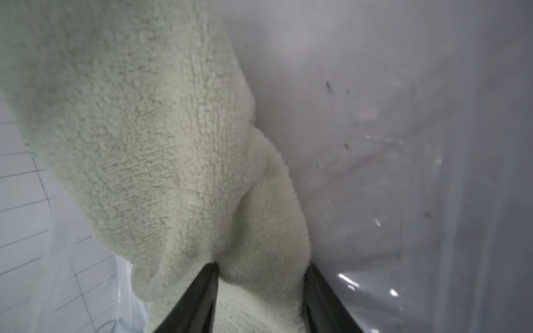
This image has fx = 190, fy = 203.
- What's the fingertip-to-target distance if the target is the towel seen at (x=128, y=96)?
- approximately 9.2 centimetres
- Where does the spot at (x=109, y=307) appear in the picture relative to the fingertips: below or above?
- below
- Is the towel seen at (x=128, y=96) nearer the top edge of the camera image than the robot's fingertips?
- yes
